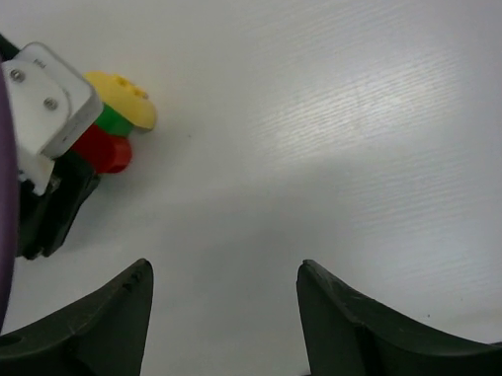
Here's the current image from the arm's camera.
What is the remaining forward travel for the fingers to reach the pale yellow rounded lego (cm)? 19.6 centimeters.
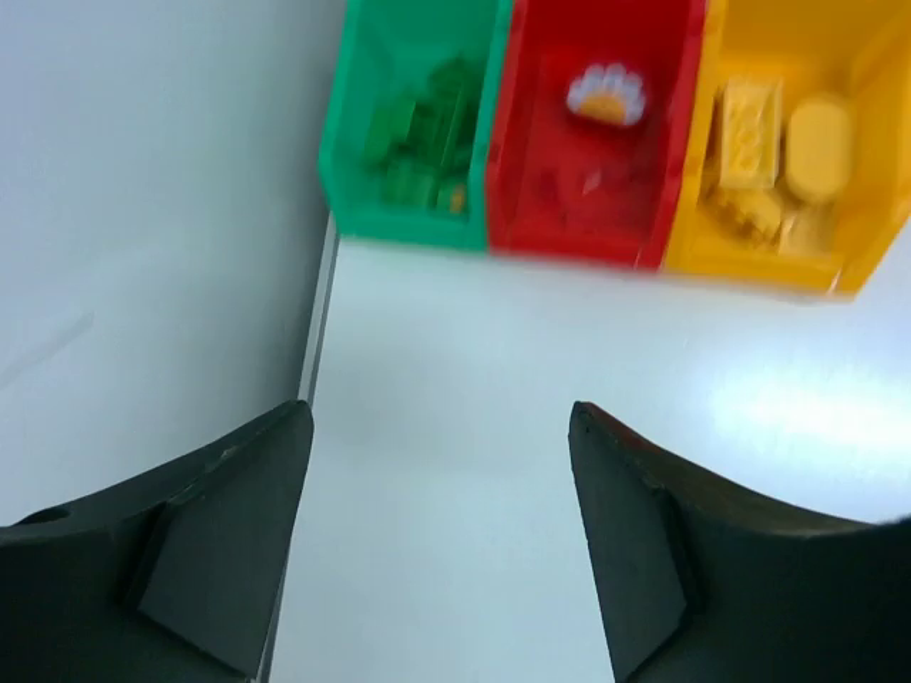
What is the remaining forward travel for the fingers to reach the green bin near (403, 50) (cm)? 39.5 centimeters.
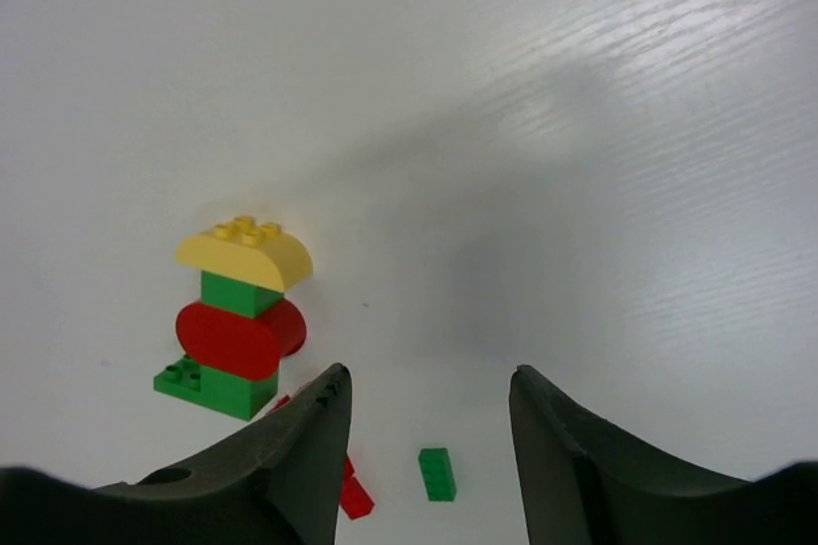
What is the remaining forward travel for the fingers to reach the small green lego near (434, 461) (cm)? 5.0 centimeters.
